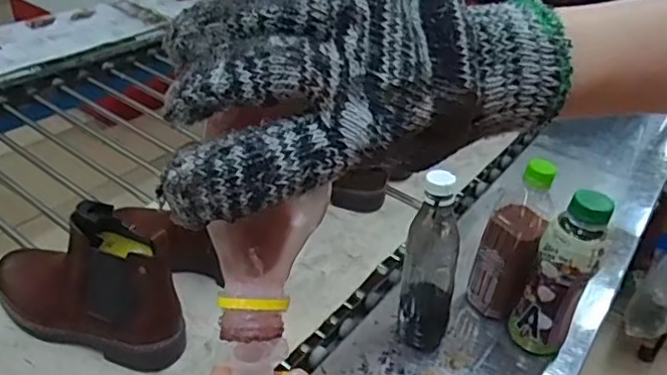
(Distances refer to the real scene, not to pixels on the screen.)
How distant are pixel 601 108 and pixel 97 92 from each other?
1.048m

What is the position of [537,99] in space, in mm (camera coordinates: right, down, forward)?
(94, -41, 269)

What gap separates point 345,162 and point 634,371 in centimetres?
162.5

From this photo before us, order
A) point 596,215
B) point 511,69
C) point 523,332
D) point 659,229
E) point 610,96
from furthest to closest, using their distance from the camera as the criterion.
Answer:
point 659,229, point 523,332, point 596,215, point 610,96, point 511,69

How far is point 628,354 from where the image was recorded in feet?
5.190

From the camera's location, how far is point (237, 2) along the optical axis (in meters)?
0.221

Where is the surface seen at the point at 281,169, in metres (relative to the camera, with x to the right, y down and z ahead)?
(-0.019, -0.006, 0.211)

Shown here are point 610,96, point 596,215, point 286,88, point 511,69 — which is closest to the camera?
point 286,88

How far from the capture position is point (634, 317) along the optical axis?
1459 millimetres

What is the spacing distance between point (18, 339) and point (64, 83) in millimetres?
644

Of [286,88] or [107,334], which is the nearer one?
[286,88]

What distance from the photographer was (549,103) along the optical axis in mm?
271

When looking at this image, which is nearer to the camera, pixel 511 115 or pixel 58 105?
pixel 511 115

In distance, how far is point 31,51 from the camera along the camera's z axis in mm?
1144

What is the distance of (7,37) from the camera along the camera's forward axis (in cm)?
119.9

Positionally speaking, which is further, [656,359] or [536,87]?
[656,359]

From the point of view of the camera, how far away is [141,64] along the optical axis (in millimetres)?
1231

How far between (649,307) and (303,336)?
43.98 inches

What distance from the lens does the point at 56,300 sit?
60.9 centimetres

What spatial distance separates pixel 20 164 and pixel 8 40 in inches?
15.97

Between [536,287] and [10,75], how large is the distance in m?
0.988

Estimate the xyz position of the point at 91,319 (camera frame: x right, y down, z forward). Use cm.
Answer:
(-25.5, 13.9, 61.6)

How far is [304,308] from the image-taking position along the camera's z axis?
0.722 metres
